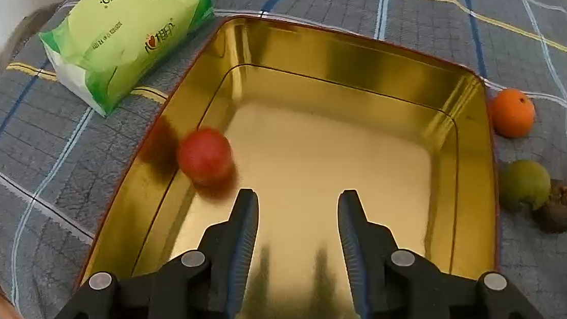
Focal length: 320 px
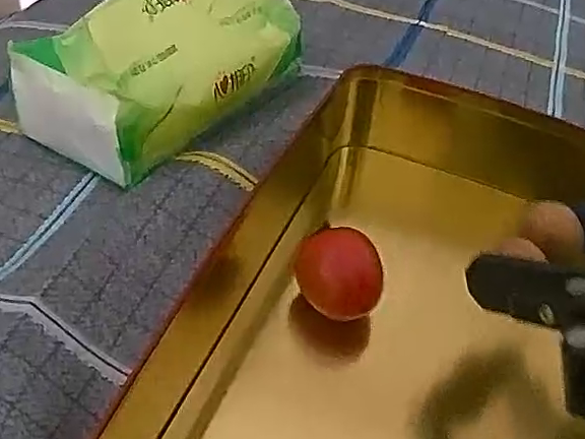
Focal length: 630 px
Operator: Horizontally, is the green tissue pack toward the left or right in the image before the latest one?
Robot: Left
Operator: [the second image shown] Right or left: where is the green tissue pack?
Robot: Left
